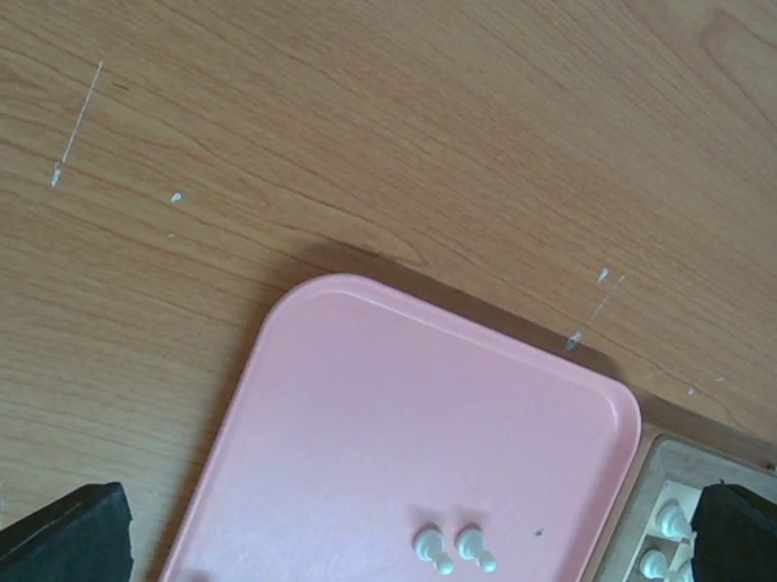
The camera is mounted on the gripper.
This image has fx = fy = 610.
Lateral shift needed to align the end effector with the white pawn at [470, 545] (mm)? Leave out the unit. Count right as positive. 30
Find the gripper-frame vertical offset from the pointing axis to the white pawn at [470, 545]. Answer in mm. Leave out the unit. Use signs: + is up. -171
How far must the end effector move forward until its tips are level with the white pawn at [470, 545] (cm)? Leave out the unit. 15.8
